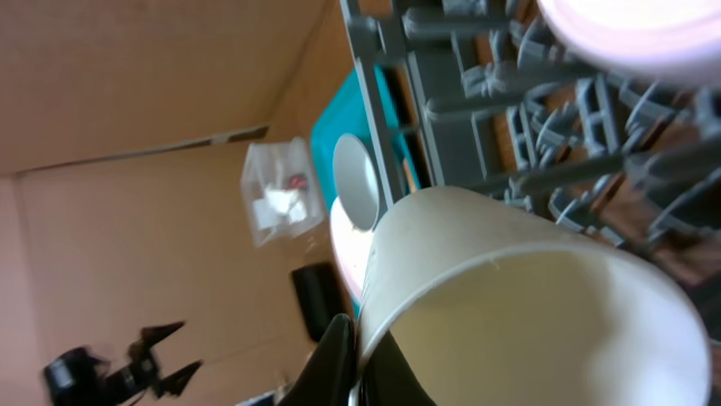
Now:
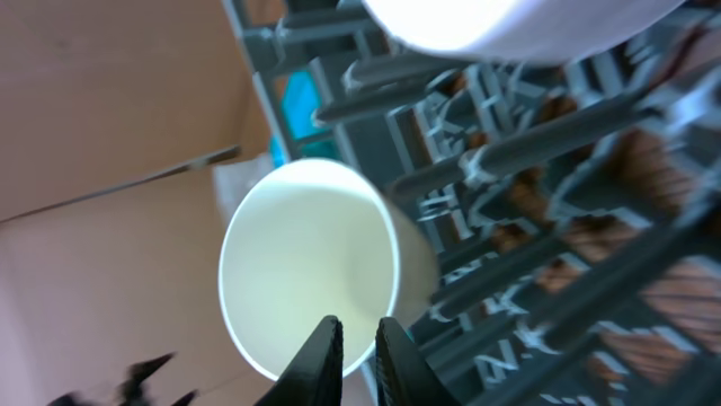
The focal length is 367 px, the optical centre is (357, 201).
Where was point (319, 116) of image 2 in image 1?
[433, 108]
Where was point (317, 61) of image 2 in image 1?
[413, 56]
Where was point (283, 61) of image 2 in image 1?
[385, 51]
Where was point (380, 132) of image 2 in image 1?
[462, 131]
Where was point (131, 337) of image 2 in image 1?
[138, 301]
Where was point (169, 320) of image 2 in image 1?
[176, 290]
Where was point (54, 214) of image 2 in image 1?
[78, 171]
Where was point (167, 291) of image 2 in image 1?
[178, 261]
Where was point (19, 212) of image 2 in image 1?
[47, 164]
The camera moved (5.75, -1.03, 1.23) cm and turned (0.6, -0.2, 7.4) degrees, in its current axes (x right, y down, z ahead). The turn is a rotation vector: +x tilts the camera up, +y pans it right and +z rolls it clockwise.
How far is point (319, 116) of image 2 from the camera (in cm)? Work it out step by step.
In image 1: (433, 108)
Lens distortion: small
With the camera's turn undone = (433, 108) rotated by (-0.6, 0.2, -7.4) degrees = (422, 103)
Parallax in x = 422 - 319 = 103 px
Pixels from centre = 422 - 357 = 65 px
Depth = (focal length · move right - pixels from centre · move ahead) / parallax = (367 · 5.75 - 65 · 1.23) / 103 = (2110.25 - 79.95) / 103 = 2030.3 / 103 = 19.7 cm
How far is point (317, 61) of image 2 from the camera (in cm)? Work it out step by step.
In image 1: (413, 56)
Lens distortion: small
With the camera's turn undone = (413, 56) rotated by (-0.6, 0.2, -7.4) degrees = (395, 54)
Parallax in x = 395 - 317 = 78 px
Pixels from centre = 395 - 357 = 38 px
Depth = (focal length · move right - pixels from centre · move ahead) / parallax = (367 · 5.75 - 38 · 1.23) / 78 = (2110.25 - 46.74) / 78 = 2063.51 / 78 = 26.5 cm
